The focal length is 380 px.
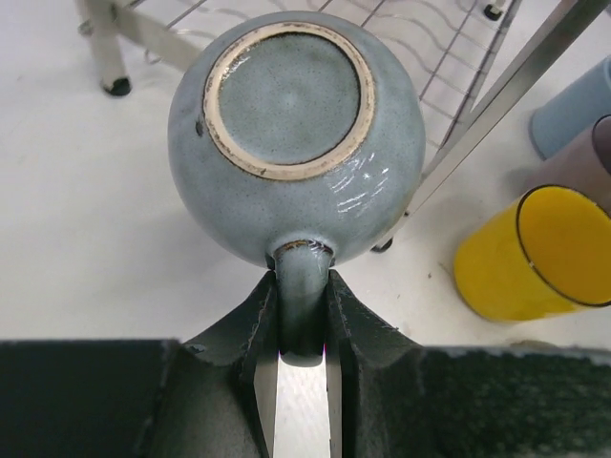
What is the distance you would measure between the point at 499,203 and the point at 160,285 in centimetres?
31.1

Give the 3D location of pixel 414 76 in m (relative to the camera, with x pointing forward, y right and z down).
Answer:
(0.406, 0.119, -0.170)

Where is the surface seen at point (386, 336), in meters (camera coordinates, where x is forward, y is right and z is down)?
(0.083, 0.018, 0.023)

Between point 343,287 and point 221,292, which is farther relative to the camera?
point 221,292

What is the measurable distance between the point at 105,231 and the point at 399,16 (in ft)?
1.31

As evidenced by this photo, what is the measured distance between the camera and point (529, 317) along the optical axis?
0.884 ft

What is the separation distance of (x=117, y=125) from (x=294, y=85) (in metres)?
0.25

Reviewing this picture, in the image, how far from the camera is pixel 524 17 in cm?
49.6

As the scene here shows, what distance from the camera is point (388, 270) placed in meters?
0.31

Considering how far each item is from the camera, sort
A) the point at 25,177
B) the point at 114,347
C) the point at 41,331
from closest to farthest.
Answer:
the point at 114,347 → the point at 41,331 → the point at 25,177

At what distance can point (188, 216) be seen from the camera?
0.29 meters

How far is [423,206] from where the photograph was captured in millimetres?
339

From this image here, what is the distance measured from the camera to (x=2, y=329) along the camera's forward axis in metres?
0.23

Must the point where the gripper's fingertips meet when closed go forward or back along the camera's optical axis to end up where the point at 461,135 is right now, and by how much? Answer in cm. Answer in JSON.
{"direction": "forward", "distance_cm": 4.3}

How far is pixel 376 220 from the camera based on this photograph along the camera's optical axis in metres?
0.12

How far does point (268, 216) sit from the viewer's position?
117 mm

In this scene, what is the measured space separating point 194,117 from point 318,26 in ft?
0.16

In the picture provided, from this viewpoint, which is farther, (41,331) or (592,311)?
(592,311)

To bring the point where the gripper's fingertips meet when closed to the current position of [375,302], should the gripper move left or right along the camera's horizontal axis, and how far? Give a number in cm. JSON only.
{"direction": "right", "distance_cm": 5.4}

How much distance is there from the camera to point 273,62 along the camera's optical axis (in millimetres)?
117

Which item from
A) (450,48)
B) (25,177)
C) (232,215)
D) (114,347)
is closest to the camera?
(114,347)

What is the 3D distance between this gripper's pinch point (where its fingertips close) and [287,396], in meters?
0.14

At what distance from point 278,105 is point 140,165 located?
22.2cm

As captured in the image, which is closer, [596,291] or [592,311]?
[596,291]

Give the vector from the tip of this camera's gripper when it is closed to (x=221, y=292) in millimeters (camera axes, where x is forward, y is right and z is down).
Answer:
(122, -61, 25)

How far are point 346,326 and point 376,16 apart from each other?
44.5cm

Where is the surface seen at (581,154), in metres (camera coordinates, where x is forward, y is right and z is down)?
(0.296, 0.221, -0.063)
